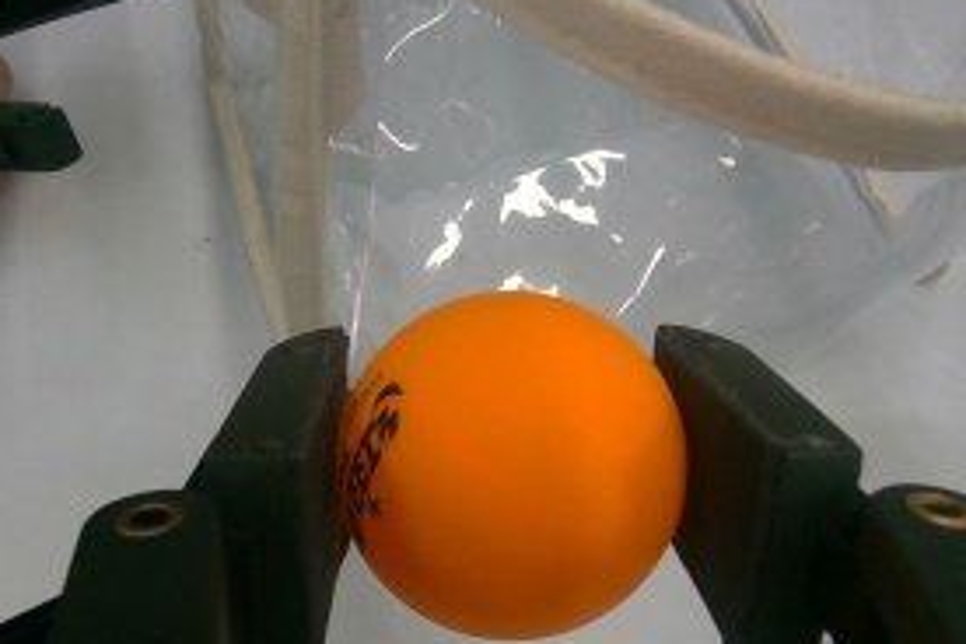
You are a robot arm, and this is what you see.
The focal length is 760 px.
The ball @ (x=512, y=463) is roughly 4.2 cm across.
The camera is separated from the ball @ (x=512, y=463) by 8.3 cm.
